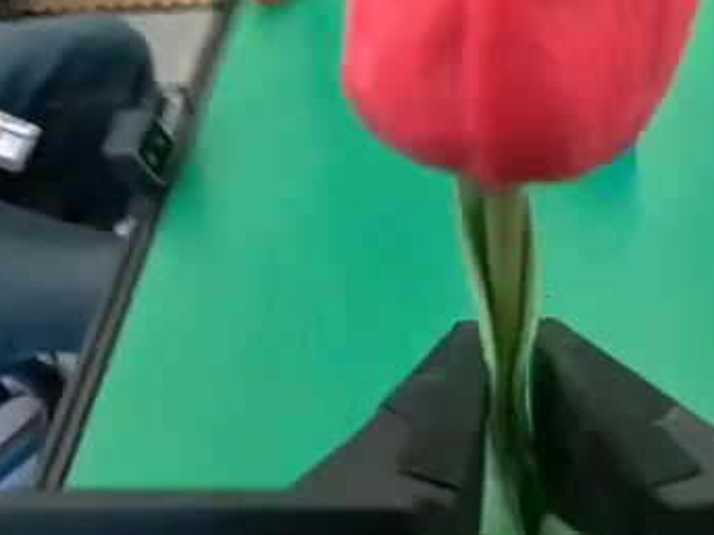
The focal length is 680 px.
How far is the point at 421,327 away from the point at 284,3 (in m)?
0.394

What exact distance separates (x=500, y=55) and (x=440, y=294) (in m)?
0.392

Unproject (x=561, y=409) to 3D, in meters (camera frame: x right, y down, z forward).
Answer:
(0.026, 0.018, 0.084)

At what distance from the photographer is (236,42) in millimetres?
655

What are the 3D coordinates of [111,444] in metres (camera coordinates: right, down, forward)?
(-0.156, 0.114, 0.463)

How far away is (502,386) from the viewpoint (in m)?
0.090

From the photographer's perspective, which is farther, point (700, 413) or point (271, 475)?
point (271, 475)

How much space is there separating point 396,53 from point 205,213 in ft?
1.593

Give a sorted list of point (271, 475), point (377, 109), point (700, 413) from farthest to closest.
point (271, 475) → point (700, 413) → point (377, 109)

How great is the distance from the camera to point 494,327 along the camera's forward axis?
0.090 metres

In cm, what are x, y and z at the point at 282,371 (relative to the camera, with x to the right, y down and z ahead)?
(-4.8, 6.9, 46.1)

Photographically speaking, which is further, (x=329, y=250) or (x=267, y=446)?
(x=329, y=250)

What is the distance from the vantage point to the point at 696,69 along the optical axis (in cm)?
51.3

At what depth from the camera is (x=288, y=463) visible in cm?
42.8

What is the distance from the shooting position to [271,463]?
16.95 inches

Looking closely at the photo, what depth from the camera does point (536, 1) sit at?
0.073 m

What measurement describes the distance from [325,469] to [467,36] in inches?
1.95

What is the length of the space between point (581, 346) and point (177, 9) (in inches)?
92.27

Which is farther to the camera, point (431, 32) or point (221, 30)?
point (221, 30)

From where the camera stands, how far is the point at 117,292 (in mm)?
521

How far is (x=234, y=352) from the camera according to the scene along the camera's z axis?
1.566 feet

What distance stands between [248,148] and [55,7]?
2120 millimetres

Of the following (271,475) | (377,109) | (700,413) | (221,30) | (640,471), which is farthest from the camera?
(221,30)
